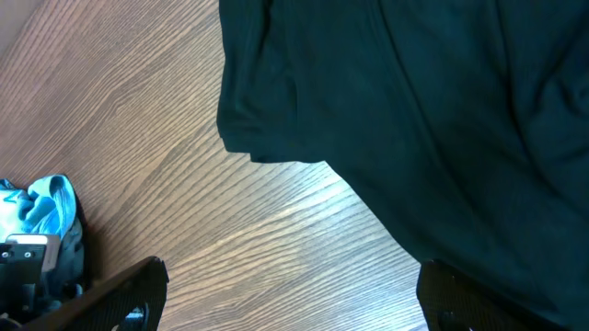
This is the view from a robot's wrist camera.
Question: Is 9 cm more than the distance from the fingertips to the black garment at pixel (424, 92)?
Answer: No.

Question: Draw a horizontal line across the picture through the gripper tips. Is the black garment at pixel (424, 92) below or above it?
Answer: Above.

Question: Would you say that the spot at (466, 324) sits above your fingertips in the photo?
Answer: No.

